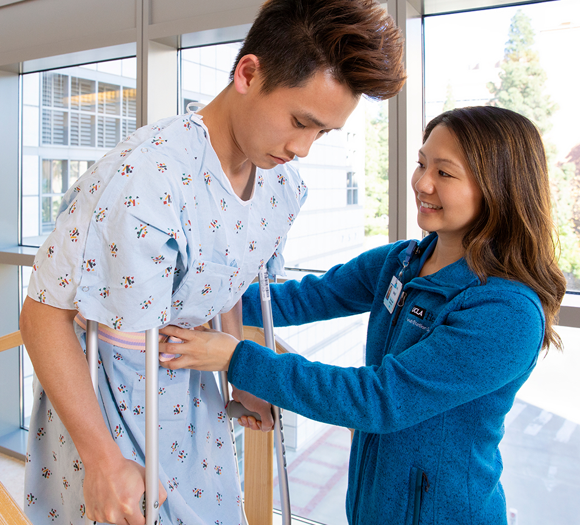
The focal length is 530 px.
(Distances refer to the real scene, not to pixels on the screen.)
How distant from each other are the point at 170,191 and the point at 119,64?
2.44 metres

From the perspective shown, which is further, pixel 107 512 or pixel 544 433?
pixel 544 433

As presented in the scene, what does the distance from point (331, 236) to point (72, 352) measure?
5.39 feet

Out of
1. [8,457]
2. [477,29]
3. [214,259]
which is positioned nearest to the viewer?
[214,259]

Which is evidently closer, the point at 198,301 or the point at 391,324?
the point at 198,301

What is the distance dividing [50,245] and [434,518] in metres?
0.98

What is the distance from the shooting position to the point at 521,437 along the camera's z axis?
208 cm

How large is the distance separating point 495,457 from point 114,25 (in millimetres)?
2451

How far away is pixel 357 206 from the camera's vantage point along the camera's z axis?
2320 mm

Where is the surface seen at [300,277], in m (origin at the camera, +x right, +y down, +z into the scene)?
(0.05, 0.07, 2.42)

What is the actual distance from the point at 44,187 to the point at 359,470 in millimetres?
2881

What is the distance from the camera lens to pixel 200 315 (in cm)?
111

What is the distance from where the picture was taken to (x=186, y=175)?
3.20ft

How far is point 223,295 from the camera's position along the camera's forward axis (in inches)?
43.5

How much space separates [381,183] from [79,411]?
1.62 m

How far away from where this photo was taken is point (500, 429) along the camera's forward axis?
1.23 meters

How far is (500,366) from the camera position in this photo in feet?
3.56

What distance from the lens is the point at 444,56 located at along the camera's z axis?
2.03m

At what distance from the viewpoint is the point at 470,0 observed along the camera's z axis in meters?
1.88

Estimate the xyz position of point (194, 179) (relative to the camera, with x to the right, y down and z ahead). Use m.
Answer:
(-0.18, -0.16, 1.01)

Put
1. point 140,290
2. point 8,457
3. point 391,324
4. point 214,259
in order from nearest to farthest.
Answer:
point 140,290 → point 214,259 → point 391,324 → point 8,457

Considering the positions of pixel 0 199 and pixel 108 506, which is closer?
pixel 108 506

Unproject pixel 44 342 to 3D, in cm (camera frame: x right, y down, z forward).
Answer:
(-43, 14, 93)
